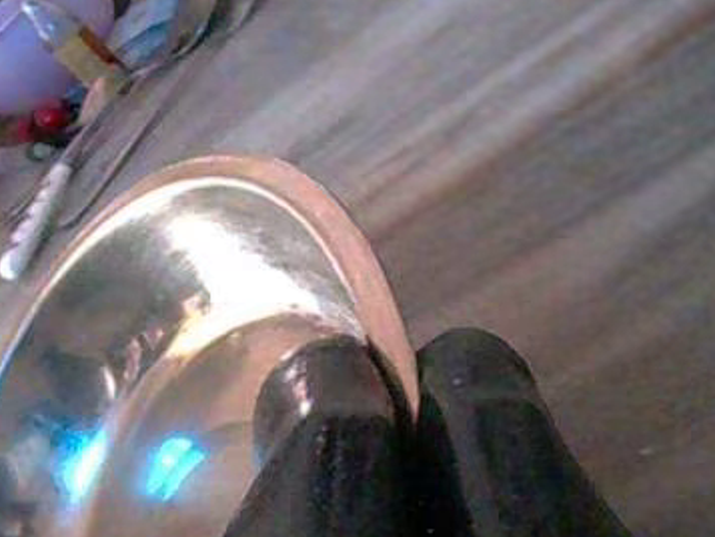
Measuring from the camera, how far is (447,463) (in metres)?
0.072

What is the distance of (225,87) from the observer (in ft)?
1.129

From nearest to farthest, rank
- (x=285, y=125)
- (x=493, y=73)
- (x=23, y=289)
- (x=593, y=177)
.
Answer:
(x=593, y=177), (x=493, y=73), (x=285, y=125), (x=23, y=289)

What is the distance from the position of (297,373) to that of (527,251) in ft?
0.262

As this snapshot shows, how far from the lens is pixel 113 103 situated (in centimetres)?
43.8

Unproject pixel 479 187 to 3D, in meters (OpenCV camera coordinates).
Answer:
(0.027, -0.017, 0.180)

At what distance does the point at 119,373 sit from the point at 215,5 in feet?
0.926

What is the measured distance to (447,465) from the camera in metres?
0.072

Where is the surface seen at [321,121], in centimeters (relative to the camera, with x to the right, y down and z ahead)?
(-1.2, -4.6, 26.0)

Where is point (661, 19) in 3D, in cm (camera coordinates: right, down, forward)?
(6.5, -5.3, 17.9)

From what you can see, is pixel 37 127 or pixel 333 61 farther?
pixel 37 127

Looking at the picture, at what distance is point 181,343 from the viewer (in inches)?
6.95

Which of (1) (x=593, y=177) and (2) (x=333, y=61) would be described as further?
(2) (x=333, y=61)

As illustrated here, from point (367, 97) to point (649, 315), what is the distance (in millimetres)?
143

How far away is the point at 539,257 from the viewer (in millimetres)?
152

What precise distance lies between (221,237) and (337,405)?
0.085 metres

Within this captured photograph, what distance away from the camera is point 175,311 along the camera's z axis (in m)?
0.174

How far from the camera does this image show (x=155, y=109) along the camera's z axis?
1.256ft

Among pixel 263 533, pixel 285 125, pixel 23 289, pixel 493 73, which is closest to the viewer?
pixel 263 533

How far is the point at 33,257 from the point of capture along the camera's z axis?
0.369m

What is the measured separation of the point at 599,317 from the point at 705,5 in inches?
3.15

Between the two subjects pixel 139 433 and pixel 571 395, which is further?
pixel 139 433

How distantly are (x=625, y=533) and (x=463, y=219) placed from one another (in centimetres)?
11.3
